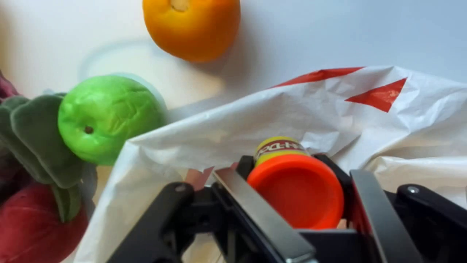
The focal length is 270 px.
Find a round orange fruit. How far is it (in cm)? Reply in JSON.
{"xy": [196, 29], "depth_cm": 18.9}
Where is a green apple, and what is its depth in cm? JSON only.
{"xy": [109, 116], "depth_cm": 20.2}
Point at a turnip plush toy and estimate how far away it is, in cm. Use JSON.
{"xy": [40, 222], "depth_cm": 24.2}
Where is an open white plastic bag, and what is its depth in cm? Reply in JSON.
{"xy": [226, 128], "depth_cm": 19.2}
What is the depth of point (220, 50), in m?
0.218
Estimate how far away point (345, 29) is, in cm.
23.1
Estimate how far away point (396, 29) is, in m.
0.227
